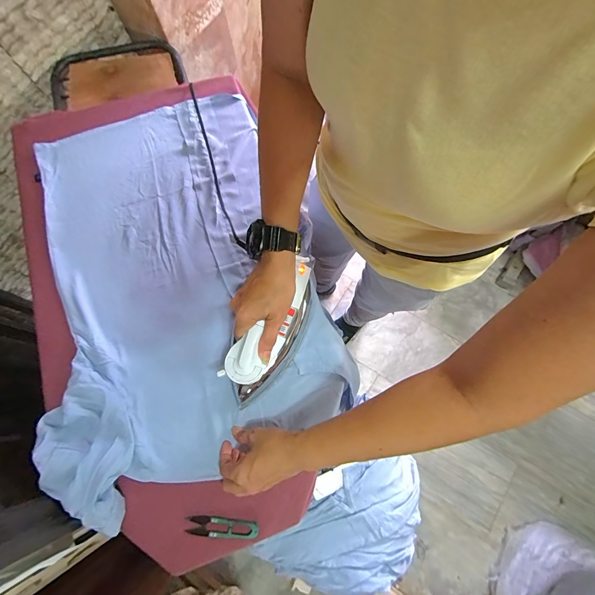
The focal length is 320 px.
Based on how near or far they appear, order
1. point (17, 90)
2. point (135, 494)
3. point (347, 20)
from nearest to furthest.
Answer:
point (347, 20) → point (135, 494) → point (17, 90)

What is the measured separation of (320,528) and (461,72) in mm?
784

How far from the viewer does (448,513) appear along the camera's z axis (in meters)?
1.14

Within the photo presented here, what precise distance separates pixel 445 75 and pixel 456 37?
0.02m

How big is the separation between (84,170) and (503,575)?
5.397ft

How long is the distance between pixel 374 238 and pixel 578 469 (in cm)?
138.1

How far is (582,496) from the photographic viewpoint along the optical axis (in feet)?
3.69

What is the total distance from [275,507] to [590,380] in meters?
0.42

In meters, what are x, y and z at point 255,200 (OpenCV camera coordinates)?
(-0.079, -0.181, 0.592)

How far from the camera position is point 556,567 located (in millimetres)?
948

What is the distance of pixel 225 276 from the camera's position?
21.67 inches

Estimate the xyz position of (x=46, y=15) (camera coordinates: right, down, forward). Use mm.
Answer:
(-524, -589, 660)

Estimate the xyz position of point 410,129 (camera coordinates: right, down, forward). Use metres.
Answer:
(0.087, -0.129, 0.243)

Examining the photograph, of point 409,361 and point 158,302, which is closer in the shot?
point 158,302

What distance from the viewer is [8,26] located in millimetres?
624

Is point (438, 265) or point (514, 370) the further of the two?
point (438, 265)

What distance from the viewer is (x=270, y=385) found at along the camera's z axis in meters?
0.51

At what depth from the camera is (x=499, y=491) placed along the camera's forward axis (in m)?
1.16

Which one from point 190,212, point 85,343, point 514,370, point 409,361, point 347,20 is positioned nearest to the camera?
point 347,20

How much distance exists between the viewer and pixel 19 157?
0.60 meters

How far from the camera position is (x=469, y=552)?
109.7 cm

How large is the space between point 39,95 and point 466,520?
177.5cm

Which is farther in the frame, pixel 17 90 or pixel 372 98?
pixel 17 90
